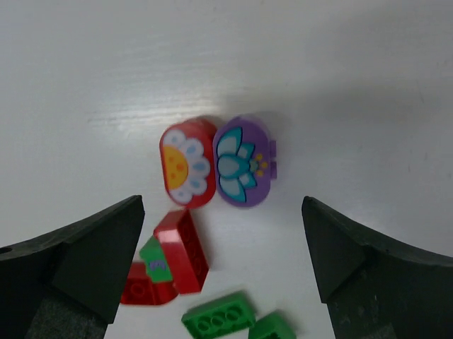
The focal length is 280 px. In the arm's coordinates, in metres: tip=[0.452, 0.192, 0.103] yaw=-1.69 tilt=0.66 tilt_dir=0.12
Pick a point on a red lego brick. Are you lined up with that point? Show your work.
Red lego brick: pixel (177, 236)
Going straight down, the gripper lands at: (236, 180)
Error right in the picture: about -0.047 m
Error up in the picture: about -0.047 m
Picture right, in the arm's axes = (cos(yaw), sin(yaw)) = (cos(-1.69), sin(-1.69)) = (-0.119, -0.993)
Picture up, in the arm's axes = (-sin(yaw), cos(yaw)) = (0.993, -0.119)
Move = error right * picture right + error up * picture up = -0.047 * (-0.119, -0.993) + (-0.047) * (0.993, -0.119) = (-0.041, 0.052) m
Goal = tip + move = (0.452, 0.192) + (-0.041, 0.052) = (0.411, 0.244) m
Distance to move = sqrt((-0.041)^2 + 0.052^2) = 0.066 m
Lined up (within 0.02 m)? 0.066 >= 0.02, so no
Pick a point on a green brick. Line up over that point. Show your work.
Green brick: pixel (228, 314)
Going straight down, the gripper lands at: (236, 180)
Error right in the picture: about -0.012 m
Error up in the picture: about -0.136 m
Picture right, in the arm's axes = (cos(yaw), sin(yaw)) = (cos(-1.69), sin(-1.69)) = (-0.119, -0.993)
Picture up, in the arm's axes = (-sin(yaw), cos(yaw)) = (0.993, -0.119)
Move = error right * picture right + error up * picture up = -0.012 * (-0.119, -0.993) + (-0.136) * (0.993, -0.119) = (-0.134, 0.028) m
Goal = tip + move = (0.452, 0.192) + (-0.134, 0.028) = (0.318, 0.220) m
Distance to move = sqrt((-0.134)^2 + 0.028^2) = 0.137 m
Lined up already (within 0.02 m)? 0.137 >= 0.02, so no
